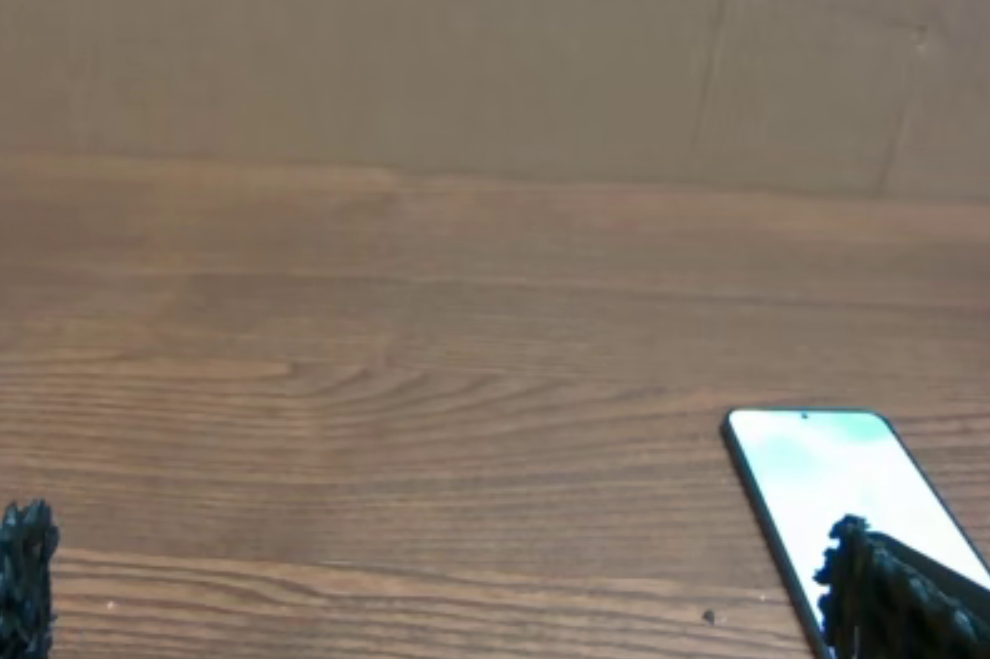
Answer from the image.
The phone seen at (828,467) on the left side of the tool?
Nope
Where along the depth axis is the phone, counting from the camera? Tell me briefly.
Close to 34.5 centimeters.
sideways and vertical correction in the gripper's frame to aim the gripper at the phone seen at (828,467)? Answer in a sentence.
Go 16.2 centimeters to the right and 15.3 centimeters down.
